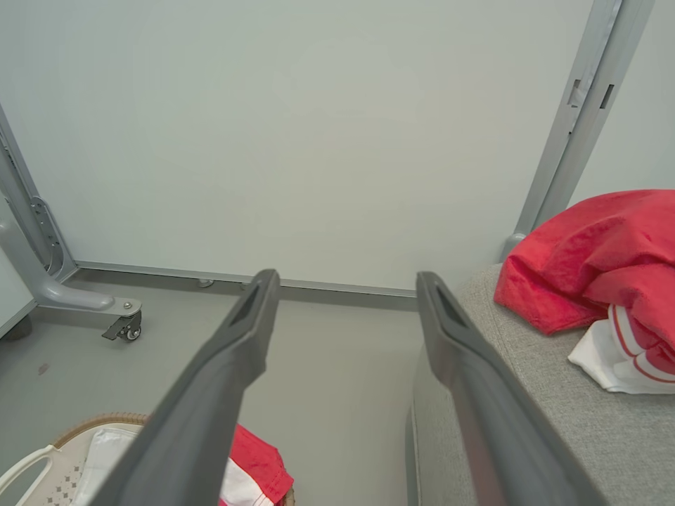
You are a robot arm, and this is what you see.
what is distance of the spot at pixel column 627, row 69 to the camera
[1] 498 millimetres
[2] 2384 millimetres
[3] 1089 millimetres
1
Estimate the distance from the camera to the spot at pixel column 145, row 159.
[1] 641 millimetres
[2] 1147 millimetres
1
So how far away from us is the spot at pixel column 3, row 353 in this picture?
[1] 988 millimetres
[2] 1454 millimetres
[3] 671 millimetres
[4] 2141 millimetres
3
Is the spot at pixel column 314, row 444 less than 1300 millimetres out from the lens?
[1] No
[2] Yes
2
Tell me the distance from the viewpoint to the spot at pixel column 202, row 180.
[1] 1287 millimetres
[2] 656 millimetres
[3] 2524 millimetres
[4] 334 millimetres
2
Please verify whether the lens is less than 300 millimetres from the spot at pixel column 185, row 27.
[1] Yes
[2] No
2
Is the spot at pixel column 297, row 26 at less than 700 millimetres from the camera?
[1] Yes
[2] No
1
